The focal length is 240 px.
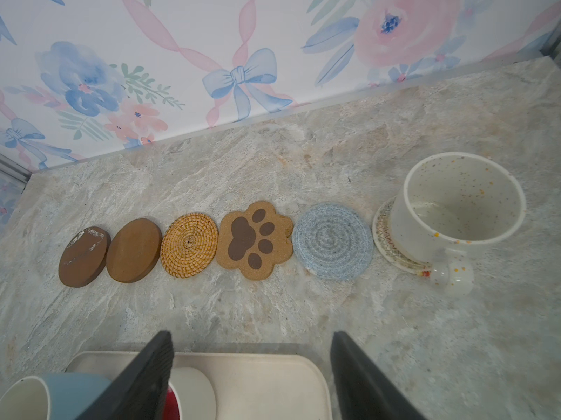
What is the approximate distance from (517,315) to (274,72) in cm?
45.4

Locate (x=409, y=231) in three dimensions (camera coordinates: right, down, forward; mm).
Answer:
(126, 20, 254)

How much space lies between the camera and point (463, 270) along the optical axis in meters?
0.218

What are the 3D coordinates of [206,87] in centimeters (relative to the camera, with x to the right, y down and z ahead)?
(-14.8, -22.5, 44.6)

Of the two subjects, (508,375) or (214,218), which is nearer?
(508,375)

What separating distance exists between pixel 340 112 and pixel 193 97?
0.287 metres

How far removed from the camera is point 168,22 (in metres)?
0.351

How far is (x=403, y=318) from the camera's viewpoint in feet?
0.956

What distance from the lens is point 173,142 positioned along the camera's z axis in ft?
1.640

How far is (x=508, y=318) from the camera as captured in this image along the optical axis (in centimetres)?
27.8

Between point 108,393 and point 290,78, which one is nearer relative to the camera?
point 108,393

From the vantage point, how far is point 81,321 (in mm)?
356

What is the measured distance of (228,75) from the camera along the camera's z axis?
43.1 centimetres

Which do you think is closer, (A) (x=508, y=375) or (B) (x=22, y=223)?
(A) (x=508, y=375)

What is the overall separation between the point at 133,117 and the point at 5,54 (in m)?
0.215

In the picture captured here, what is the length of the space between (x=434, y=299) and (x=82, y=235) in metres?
0.582

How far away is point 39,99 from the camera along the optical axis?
42.7cm

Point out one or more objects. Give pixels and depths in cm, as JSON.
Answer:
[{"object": "speckled mug", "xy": [457, 203], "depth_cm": 30.4}, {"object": "cream coaster", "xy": [382, 224], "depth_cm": 33.4}, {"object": "tabletop", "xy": [261, 167], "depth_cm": 42.5}]
